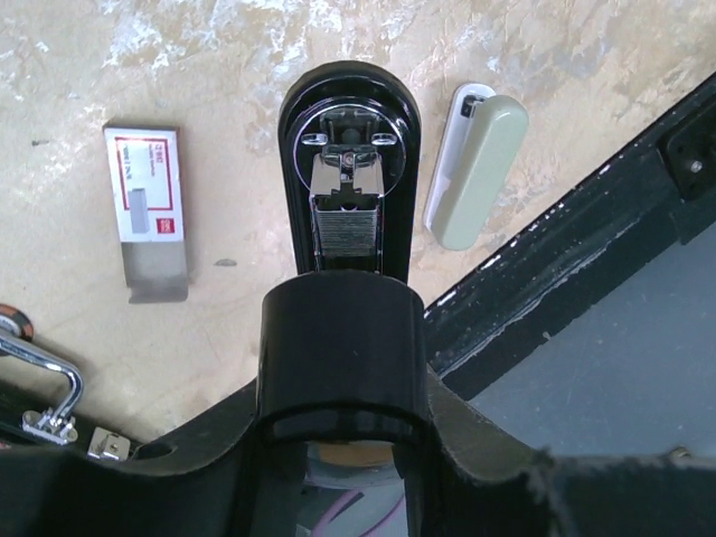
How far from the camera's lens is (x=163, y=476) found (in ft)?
0.132

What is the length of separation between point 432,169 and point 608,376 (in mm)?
308

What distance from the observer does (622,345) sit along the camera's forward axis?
0.462 metres

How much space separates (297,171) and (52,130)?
0.730 ft

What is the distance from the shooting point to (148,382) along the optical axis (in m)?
0.366

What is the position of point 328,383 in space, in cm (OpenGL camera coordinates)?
(-0.5, -2.1, -8.8)

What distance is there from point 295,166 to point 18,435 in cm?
31.0

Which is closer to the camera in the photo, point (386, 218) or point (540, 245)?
point (386, 218)

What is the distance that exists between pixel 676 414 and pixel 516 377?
255 mm

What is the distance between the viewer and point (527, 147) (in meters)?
0.346

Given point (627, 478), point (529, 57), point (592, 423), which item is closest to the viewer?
point (627, 478)

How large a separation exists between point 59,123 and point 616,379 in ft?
1.715

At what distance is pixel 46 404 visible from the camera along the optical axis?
34.4cm

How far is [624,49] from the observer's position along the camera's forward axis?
0.327 metres

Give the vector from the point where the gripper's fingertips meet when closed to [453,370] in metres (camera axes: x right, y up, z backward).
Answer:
(0.086, -0.066, -0.276)

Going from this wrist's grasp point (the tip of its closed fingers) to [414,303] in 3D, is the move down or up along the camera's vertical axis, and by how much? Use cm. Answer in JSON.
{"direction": "up", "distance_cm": 1.8}

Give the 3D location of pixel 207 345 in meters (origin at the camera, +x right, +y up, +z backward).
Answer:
(-0.111, -0.057, -0.362)

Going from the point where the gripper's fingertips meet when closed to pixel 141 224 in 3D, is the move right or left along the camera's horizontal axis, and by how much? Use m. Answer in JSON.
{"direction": "left", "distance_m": 0.129}

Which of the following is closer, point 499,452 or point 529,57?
point 499,452

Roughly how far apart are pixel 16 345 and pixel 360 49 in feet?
0.940

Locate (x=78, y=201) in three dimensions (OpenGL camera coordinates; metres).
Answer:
(-0.167, 0.040, -0.294)

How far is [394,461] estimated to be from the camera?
100 millimetres

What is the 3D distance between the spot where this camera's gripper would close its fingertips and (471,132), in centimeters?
18.9

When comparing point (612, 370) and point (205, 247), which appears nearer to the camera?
point (205, 247)

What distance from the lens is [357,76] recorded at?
0.112m

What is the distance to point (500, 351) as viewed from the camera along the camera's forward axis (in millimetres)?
426

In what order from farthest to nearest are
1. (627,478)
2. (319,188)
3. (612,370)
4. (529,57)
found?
(612,370) > (529,57) > (319,188) > (627,478)
